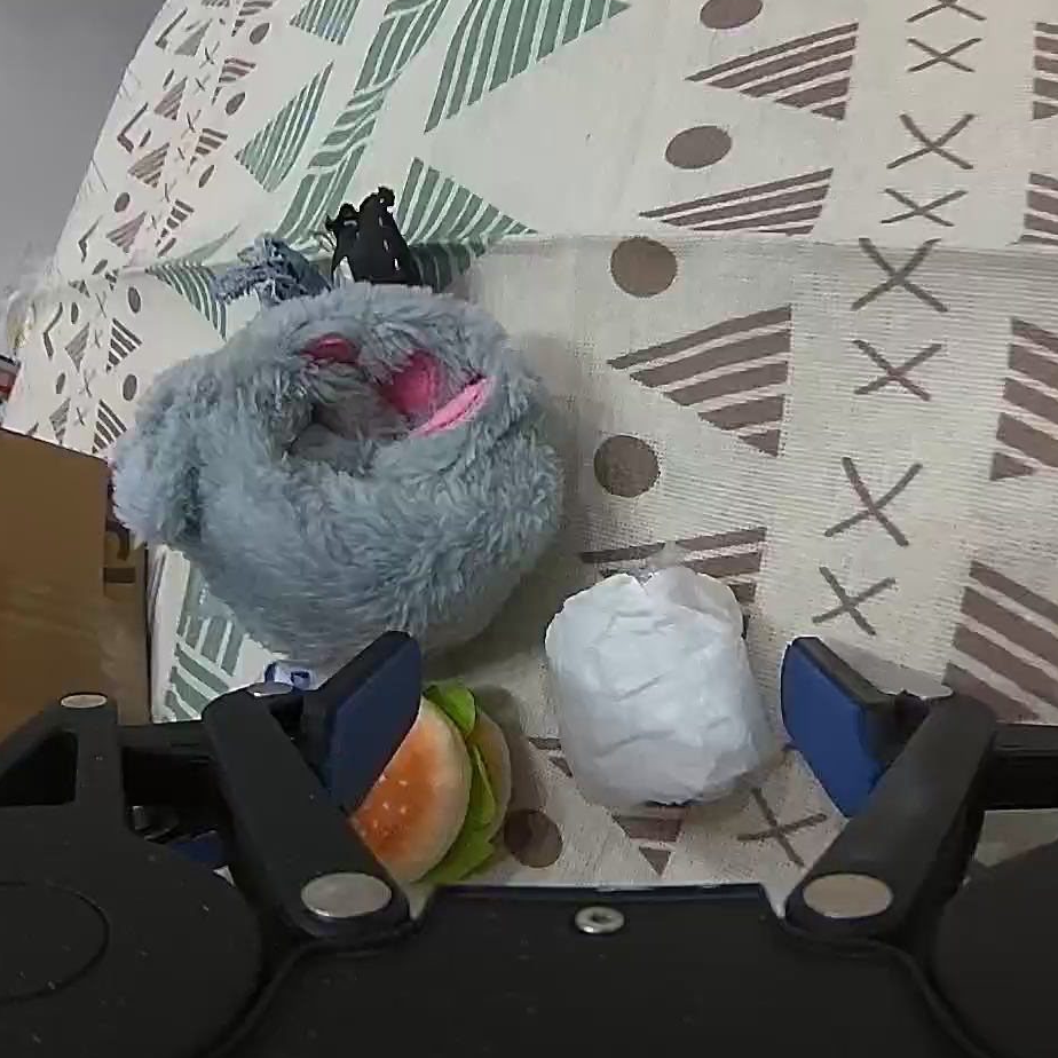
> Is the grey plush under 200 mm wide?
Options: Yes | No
Yes
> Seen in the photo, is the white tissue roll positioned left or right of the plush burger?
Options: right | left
right
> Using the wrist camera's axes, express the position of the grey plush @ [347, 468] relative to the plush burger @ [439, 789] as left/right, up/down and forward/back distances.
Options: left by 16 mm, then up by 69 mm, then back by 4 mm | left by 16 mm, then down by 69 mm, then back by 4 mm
left by 16 mm, then up by 69 mm, then back by 4 mm
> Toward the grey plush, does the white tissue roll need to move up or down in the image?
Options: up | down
up
